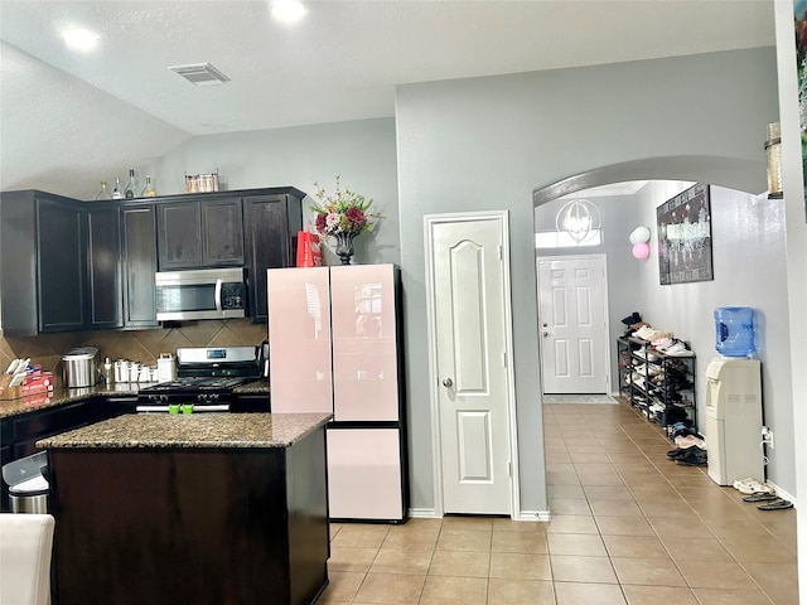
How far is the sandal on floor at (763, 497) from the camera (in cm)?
374.7
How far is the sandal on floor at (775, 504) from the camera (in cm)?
358.2
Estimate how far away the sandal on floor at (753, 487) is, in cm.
386.3
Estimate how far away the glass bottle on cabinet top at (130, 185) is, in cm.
460.4
